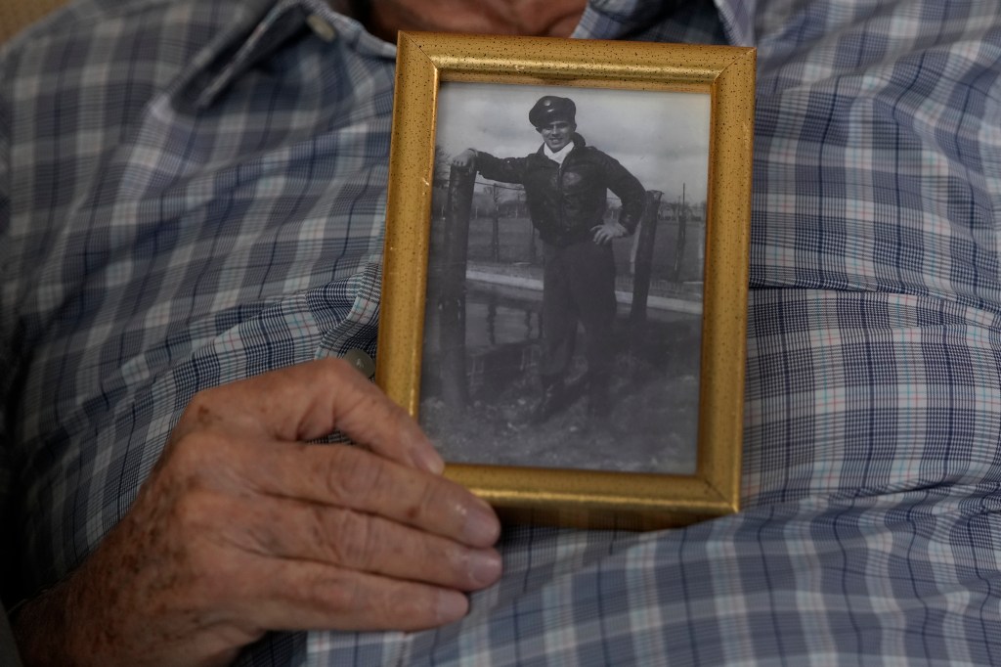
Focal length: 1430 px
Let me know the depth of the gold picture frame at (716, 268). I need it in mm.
519 mm
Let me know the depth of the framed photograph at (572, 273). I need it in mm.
521 mm
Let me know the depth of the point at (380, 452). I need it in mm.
516 mm
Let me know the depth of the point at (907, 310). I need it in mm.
610 mm
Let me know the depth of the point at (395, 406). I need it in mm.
512 mm
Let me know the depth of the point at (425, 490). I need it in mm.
507 mm
